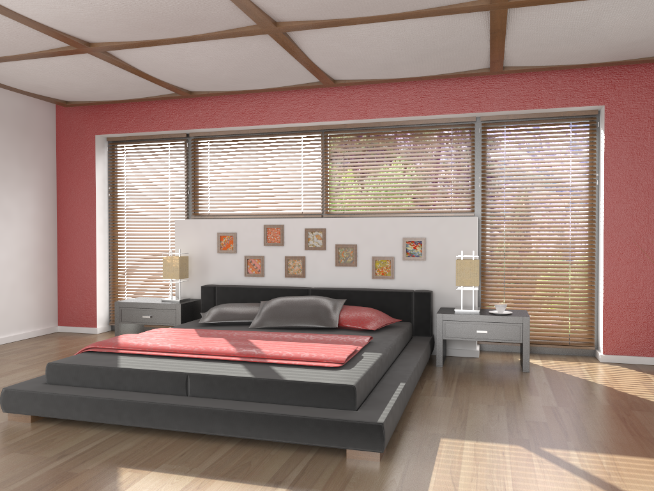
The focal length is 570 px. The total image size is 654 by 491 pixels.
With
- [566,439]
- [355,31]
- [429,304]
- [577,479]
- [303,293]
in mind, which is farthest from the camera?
[303,293]

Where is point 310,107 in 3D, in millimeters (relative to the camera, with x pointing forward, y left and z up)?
(5312, 153, 1291)

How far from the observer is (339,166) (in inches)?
216

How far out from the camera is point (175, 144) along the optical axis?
5900mm

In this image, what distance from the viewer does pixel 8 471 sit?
2.51m

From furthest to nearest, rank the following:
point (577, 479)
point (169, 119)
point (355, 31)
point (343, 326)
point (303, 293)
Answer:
point (169, 119)
point (303, 293)
point (343, 326)
point (355, 31)
point (577, 479)

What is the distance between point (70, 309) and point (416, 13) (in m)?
4.76

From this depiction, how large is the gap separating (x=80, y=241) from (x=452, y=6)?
179 inches

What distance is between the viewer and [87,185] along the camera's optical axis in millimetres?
6014

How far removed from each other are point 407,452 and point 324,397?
0.48 m

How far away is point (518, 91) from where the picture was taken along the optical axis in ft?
15.8

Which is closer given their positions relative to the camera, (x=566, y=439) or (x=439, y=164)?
(x=566, y=439)

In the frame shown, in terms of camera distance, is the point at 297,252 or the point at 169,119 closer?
the point at 297,252

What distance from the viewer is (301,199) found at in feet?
18.1

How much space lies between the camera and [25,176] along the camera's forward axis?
5.71m

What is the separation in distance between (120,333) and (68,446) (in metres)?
2.60

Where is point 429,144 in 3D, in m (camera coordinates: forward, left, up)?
(5.25, -0.95, 0.93)

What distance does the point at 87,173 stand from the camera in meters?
6.01

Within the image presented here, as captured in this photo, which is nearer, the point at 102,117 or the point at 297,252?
the point at 297,252

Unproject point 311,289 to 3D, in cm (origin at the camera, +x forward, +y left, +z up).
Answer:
(504, 14, -40)

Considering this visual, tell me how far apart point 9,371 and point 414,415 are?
10.3 feet

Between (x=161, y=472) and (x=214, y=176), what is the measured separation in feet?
12.3

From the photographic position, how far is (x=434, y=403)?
3526 millimetres
